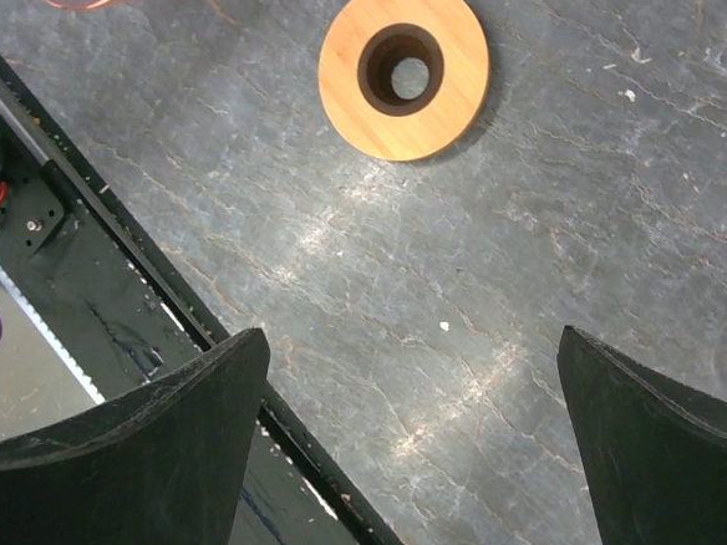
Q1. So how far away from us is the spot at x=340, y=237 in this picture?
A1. About 42.2 cm.

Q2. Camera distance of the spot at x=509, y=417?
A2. About 39.2 cm.

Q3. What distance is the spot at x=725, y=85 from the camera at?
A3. About 31.6 cm.

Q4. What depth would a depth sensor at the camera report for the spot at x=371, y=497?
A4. About 44.1 cm.

